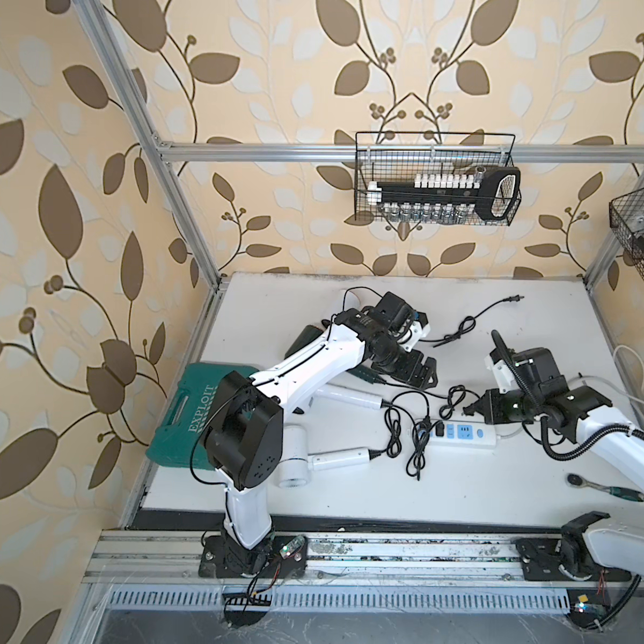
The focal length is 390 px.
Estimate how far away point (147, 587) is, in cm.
72.7
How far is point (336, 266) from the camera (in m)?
1.231
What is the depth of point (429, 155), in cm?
92.4
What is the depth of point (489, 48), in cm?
78.4
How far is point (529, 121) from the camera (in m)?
0.889
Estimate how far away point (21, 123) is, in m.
0.616
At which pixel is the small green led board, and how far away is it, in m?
(292, 546), 0.758 m
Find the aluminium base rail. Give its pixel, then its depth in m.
(117, 556), 0.771 m
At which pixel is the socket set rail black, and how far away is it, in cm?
(492, 191), 84.9 cm
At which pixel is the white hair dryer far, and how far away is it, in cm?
(468, 324), 111.0 cm
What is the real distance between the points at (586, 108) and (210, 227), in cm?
99.8
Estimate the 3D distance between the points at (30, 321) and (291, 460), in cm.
51.1
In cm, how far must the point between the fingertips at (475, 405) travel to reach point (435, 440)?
12.0
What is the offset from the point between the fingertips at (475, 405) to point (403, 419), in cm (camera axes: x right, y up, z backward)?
-14.9, -5.2, -8.6
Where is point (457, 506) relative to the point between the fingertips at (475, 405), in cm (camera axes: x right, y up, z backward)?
-4.6, -19.7, 4.2
